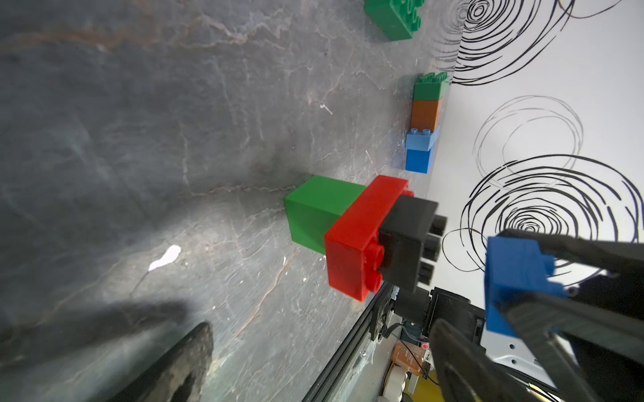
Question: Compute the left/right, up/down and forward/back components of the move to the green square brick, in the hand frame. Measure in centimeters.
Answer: 0.1 to the right, 3.2 up, 4.3 forward

